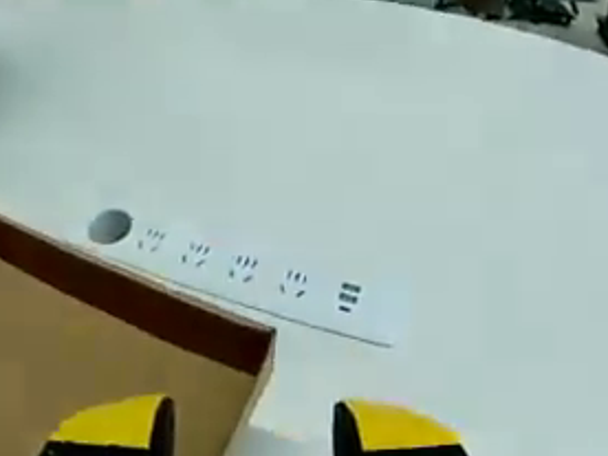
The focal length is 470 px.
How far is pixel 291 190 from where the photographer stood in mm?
423

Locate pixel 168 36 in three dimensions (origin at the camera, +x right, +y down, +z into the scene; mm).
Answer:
(-201, -292, 641)

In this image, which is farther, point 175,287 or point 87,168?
point 87,168

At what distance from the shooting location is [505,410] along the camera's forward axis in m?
0.288

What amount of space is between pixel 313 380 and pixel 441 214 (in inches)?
7.57

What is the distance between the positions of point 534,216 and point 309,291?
232 mm

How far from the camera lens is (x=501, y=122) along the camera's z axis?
50.8 centimetres

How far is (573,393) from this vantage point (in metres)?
0.293

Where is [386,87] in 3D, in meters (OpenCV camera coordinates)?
(0.104, -0.170, 0.545)

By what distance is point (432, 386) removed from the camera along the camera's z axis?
30.2 cm

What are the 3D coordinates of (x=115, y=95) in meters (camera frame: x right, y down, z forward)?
(-0.233, -0.165, 0.530)

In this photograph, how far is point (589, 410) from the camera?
0.928 feet

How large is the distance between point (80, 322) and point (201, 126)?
0.986 feet

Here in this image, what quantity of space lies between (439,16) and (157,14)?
48.3cm

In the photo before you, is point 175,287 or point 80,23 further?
point 80,23

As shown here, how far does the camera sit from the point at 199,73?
0.563 metres

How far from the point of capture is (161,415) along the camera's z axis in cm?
9.5

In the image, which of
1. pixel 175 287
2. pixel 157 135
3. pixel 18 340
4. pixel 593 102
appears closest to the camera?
pixel 18 340

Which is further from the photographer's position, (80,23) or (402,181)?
(80,23)

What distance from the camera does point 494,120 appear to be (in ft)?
1.673

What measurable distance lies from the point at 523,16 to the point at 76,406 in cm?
272.0

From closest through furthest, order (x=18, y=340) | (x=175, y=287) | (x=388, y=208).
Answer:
(x=18, y=340)
(x=175, y=287)
(x=388, y=208)

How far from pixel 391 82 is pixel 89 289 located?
0.446 metres
